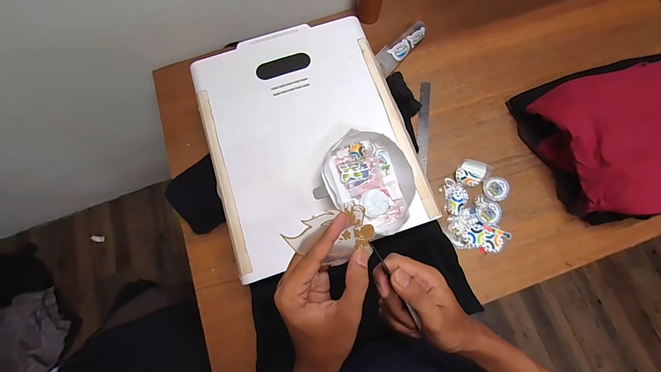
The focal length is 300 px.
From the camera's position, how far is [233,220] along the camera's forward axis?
1.922ft

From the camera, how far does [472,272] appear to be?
69.7 cm

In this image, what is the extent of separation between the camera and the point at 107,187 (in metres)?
1.614

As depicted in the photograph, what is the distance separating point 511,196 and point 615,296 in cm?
121.3

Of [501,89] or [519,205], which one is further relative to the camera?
[501,89]

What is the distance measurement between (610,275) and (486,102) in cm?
126.3

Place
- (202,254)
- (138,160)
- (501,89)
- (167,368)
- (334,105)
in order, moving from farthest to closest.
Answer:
1. (138,160)
2. (167,368)
3. (501,89)
4. (202,254)
5. (334,105)

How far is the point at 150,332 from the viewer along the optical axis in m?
1.324

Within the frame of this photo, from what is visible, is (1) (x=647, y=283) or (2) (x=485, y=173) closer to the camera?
(2) (x=485, y=173)

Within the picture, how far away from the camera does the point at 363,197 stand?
0.571m

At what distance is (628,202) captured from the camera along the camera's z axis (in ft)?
2.016

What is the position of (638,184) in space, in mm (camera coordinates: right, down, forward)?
(651, -4, 623)

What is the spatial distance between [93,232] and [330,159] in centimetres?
162.8

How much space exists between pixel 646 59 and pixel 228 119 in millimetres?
1130

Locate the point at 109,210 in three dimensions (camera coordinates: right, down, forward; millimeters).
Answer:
(-1179, 129, 1621)

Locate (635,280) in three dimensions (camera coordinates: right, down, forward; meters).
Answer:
(1.437, 0.443, 1.385)

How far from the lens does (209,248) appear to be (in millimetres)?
740

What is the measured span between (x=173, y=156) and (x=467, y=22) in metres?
0.923

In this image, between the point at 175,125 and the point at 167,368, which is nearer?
the point at 175,125

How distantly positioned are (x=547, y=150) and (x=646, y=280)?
4.223 feet

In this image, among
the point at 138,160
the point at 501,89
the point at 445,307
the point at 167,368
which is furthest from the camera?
the point at 138,160

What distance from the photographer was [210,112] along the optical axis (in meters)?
0.642

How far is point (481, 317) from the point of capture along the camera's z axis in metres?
1.361
